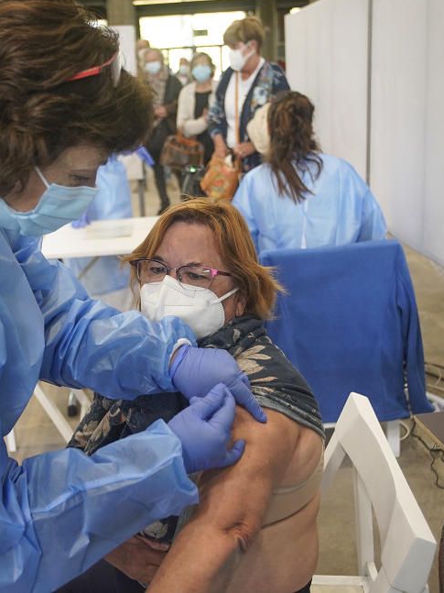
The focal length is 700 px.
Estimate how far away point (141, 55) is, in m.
6.395
